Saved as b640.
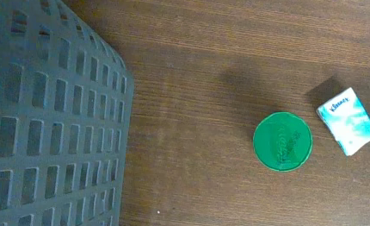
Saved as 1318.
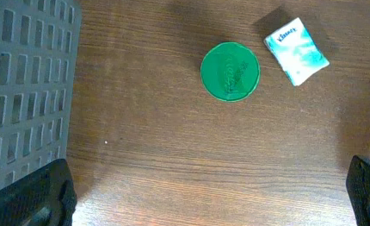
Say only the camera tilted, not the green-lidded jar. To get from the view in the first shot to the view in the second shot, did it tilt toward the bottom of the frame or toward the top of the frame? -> toward the bottom of the frame
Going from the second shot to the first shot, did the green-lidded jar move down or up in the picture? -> down
